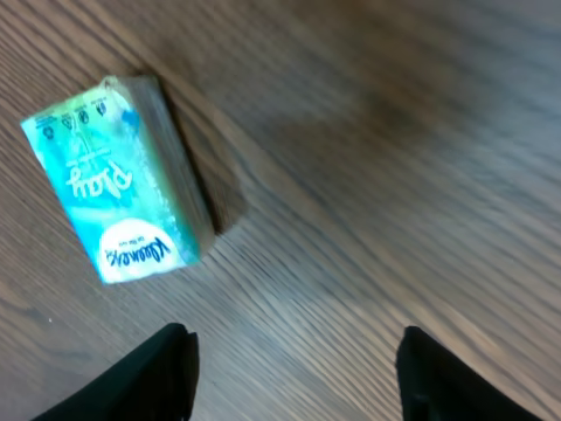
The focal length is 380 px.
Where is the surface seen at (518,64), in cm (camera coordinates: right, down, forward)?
(8.0, -4.9, 12.5)

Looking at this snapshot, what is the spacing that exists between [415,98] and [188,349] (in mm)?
112

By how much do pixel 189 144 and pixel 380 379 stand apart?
139 millimetres

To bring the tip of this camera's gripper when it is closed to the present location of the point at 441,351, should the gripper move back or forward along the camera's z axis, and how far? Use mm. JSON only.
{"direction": "back", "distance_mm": 18}

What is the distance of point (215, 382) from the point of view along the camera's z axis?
204 mm

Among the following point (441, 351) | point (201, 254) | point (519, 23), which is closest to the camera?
point (441, 351)

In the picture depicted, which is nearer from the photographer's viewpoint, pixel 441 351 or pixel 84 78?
pixel 441 351

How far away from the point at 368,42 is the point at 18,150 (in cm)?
16.8

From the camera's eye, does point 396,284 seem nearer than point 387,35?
No

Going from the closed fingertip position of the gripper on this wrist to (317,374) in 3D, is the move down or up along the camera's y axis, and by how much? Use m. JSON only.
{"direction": "down", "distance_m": 0.047}

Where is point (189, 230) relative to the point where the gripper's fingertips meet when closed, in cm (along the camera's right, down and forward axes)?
(-3.7, -2.6, 5.3)

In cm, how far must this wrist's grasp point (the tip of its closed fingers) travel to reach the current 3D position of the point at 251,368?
11.2

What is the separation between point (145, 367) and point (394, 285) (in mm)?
116

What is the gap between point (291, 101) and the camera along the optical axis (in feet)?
0.481

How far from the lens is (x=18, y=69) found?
0.556 feet

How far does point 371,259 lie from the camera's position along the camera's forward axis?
0.160 metres

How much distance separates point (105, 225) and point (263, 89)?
8.2cm

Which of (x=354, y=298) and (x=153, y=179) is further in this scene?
(x=354, y=298)

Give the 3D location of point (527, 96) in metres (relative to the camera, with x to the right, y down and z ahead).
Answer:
(0.085, -0.039, 0.127)

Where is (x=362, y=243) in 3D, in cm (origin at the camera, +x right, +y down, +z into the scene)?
(3.5, 1.4, 15.9)

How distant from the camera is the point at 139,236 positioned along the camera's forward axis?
150mm

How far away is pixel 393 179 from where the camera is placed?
14.7 cm

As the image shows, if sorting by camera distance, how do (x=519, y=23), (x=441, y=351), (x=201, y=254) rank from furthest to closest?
(x=201, y=254) → (x=519, y=23) → (x=441, y=351)

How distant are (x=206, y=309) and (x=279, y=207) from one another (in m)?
0.068

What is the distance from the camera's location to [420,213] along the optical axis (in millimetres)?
149

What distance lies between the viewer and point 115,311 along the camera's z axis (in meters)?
0.204

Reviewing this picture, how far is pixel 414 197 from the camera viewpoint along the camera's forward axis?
0.484ft
